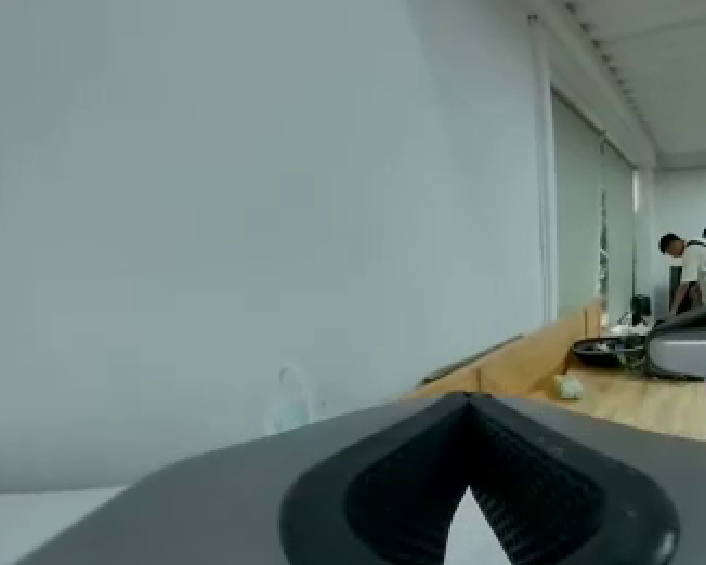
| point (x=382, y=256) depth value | 88 cm |
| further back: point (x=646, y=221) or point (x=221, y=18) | point (x=646, y=221) |
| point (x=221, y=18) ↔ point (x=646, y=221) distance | 508 cm |
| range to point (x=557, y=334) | 143 cm |
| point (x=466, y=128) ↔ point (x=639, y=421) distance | 128 cm |
